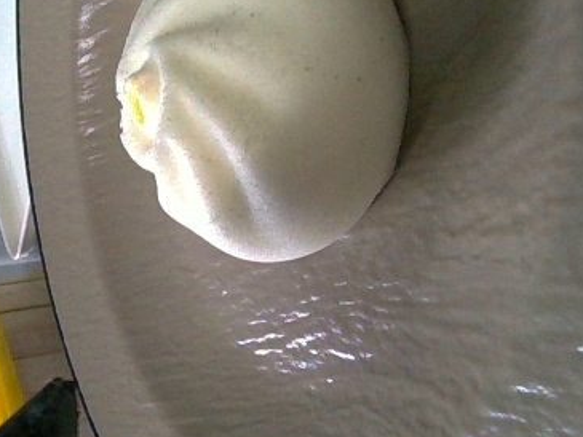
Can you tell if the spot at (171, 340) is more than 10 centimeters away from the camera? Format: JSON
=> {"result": true}
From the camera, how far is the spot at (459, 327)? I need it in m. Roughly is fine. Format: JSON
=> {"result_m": 0.10}
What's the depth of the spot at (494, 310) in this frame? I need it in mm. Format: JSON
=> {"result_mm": 90}
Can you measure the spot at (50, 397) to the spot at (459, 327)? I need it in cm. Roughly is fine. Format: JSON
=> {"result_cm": 6}
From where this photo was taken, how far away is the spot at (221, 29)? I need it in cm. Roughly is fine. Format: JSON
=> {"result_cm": 10}
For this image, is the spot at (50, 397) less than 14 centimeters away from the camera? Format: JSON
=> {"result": true}
